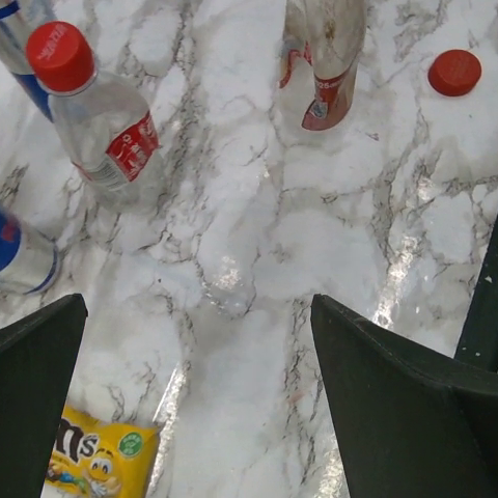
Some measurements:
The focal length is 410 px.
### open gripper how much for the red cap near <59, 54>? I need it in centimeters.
3 cm

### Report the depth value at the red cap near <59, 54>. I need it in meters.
0.19 m

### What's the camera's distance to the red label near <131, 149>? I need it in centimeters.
25 cm

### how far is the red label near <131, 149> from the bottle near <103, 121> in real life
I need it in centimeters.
3 cm

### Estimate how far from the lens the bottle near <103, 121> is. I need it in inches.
9 in

